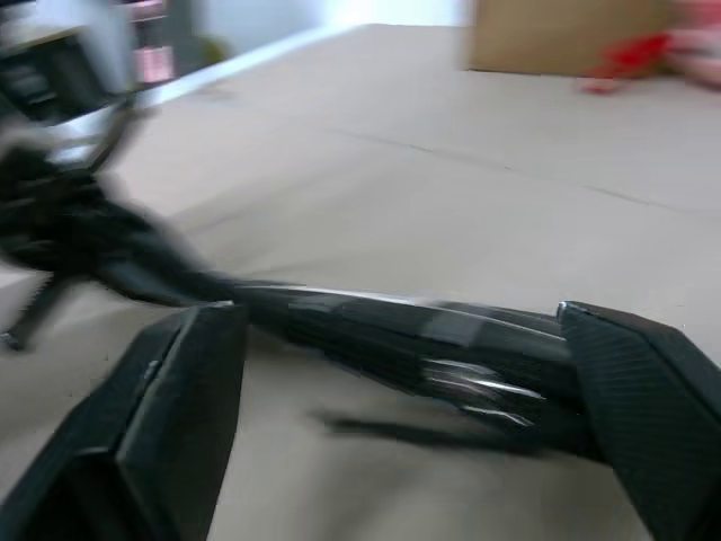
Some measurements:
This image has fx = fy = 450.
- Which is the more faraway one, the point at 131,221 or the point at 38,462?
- Of the point at 131,221 and the point at 38,462, the camera is farther from the point at 131,221.
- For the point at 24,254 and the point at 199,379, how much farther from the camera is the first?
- The depth of the point at 24,254 exceeds that of the point at 199,379 by 131mm.
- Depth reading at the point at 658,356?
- The point at 658,356 sits 68mm from the camera.
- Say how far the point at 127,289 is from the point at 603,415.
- The Euclidean distance from the point at 127,289 to the point at 603,415 measures 192mm.
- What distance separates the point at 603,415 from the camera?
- The camera sees the point at 603,415 at a depth of 80mm.
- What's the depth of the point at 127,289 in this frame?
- From where the picture was taken, the point at 127,289 is about 201mm away.
